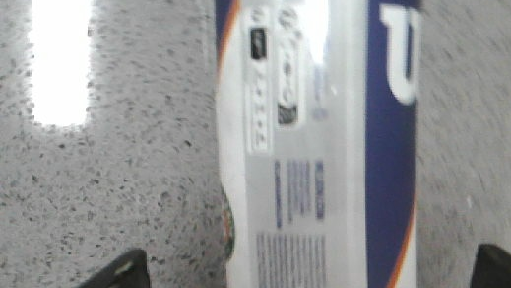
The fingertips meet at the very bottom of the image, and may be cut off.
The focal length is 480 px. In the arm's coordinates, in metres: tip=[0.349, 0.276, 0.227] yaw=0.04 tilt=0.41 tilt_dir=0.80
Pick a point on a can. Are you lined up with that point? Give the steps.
Can: pixel (318, 4)
Spot straight below the gripper: (324, 284)
Error right in the image: about -0.006 m
Error up in the image: about 0.061 m
Image right, in the arm's axes = (cos(yaw), sin(yaw)) = (cos(0.04), sin(0.04)) = (0.999, 0.040)
Image up, in the arm's axes = (-sin(yaw), cos(yaw)) = (-0.040, 0.999)
Move = error right * image right + error up * image up = -0.006 * (0.999, 0.040) + 0.061 * (-0.040, 0.999) = (-0.008, 0.061) m
New position = tip + move = (0.349, 0.276) + (-0.008, 0.061) = (0.341, 0.337) m
Length of the move = sqrt((-0.008)^2 + 0.061^2) = 0.062 m
Lined up (within 0.02 m)? 0.062 >= 0.02, so no
